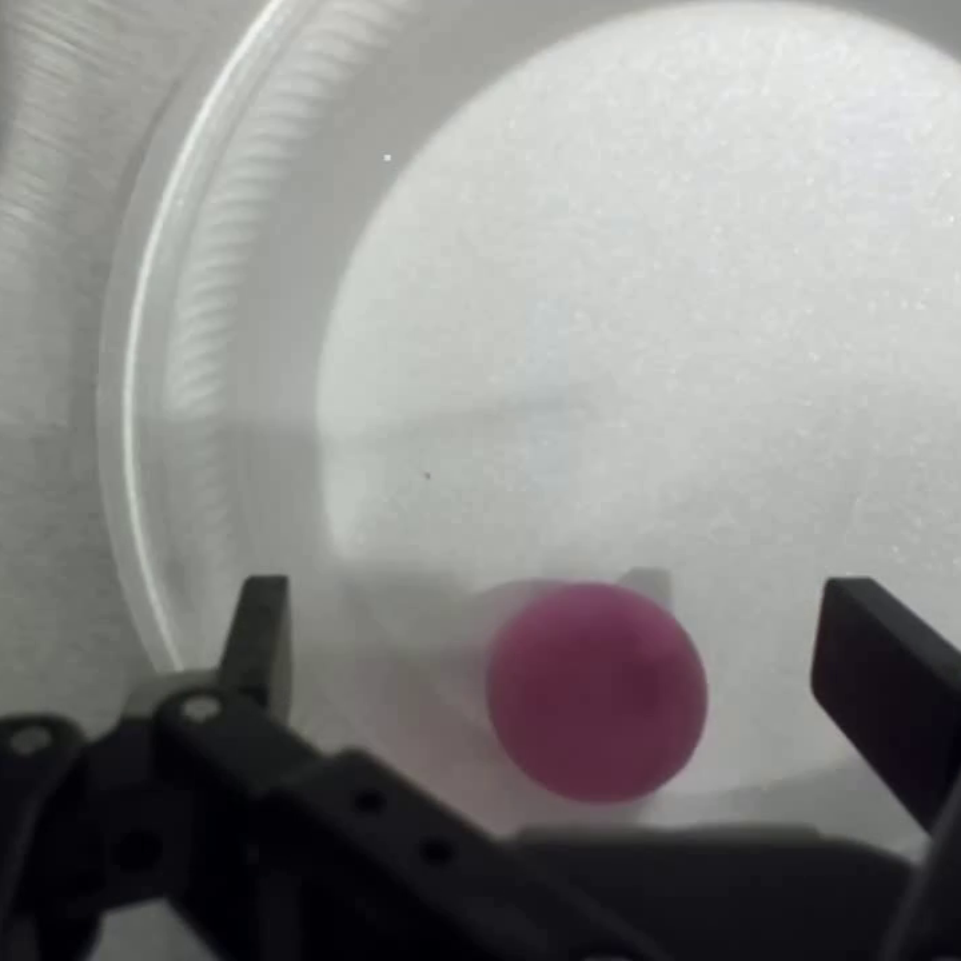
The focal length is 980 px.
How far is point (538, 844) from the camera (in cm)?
9.7
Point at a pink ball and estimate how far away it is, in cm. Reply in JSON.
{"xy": [597, 696], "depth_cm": 19.0}
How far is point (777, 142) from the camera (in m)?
0.19
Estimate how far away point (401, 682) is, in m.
0.20
